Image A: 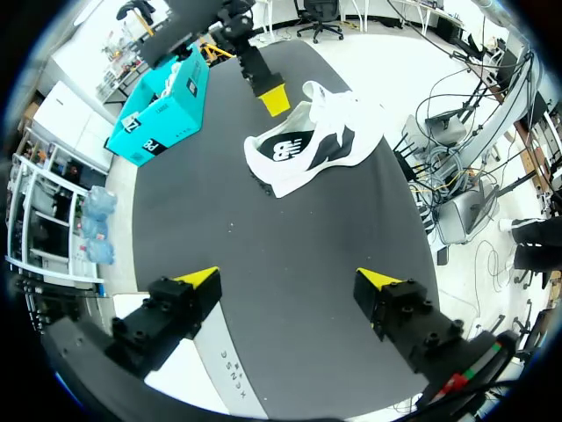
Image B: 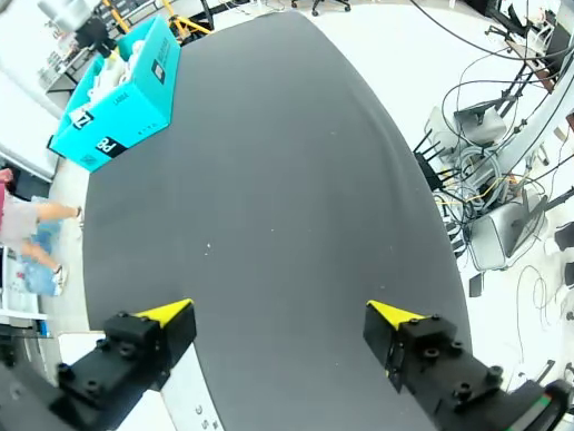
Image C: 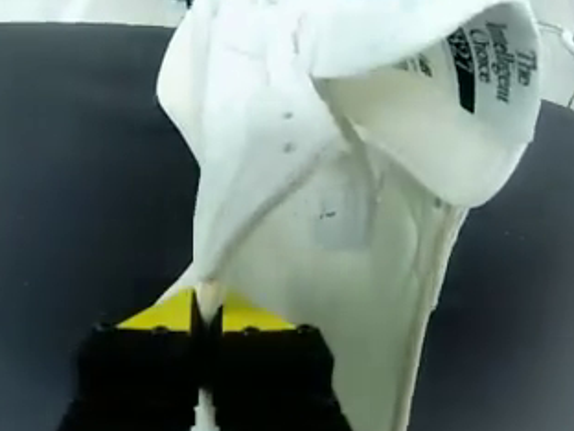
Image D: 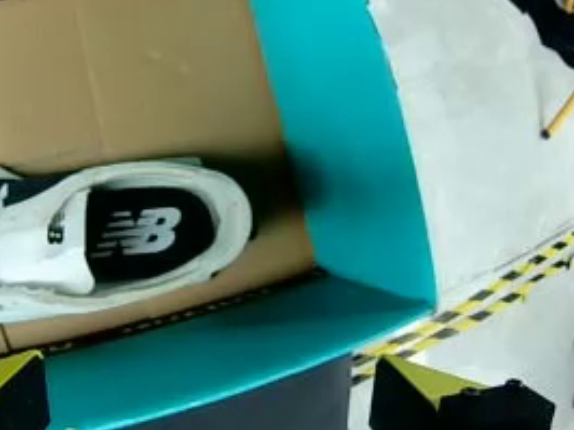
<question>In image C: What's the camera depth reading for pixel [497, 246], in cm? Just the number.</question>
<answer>27</answer>
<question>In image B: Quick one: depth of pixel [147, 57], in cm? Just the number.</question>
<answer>36</answer>
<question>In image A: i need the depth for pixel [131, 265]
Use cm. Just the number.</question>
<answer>125</answer>
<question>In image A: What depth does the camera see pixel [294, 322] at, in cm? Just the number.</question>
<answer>28</answer>
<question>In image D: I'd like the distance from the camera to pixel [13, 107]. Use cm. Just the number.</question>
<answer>29</answer>
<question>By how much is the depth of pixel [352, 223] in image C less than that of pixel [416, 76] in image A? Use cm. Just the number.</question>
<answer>102</answer>
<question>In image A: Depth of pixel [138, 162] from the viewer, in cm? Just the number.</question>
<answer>45</answer>
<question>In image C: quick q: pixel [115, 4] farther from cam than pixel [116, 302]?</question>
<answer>Yes.</answer>
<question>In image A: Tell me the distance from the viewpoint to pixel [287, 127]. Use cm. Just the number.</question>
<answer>30</answer>
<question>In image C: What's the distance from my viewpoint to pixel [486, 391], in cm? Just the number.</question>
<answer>25</answer>
